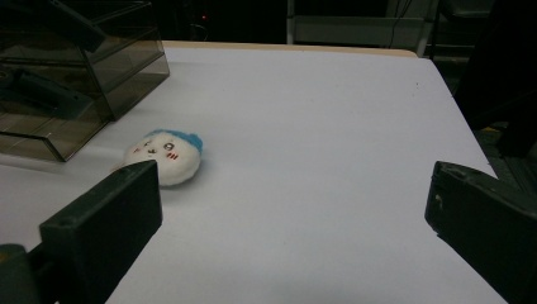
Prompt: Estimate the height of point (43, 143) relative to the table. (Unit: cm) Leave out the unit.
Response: 2.2

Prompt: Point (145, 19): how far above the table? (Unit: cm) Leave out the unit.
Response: 8.3

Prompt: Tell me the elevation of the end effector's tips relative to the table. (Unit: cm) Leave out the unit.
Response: 9.2

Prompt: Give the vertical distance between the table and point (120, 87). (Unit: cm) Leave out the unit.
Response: 3.0

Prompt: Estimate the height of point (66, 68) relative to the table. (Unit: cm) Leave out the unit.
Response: 6.3

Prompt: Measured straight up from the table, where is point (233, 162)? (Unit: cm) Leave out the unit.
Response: 0.0

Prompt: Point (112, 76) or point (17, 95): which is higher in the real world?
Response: point (17, 95)

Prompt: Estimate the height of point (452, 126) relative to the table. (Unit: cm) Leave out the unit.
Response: 0.0

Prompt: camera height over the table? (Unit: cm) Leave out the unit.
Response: 16.9

